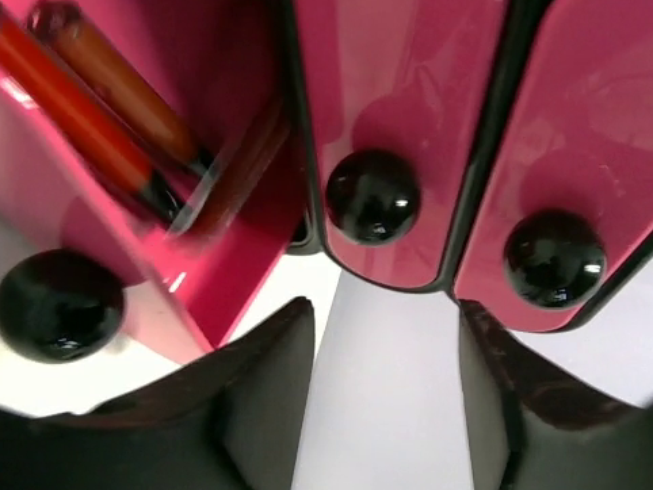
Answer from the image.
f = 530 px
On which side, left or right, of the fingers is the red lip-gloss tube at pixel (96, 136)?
left
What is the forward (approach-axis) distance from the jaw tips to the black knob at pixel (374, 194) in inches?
approximately 1.3 inches
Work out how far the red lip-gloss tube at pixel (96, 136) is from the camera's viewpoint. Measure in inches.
approximately 5.6 inches
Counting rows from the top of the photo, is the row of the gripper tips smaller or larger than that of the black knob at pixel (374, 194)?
larger
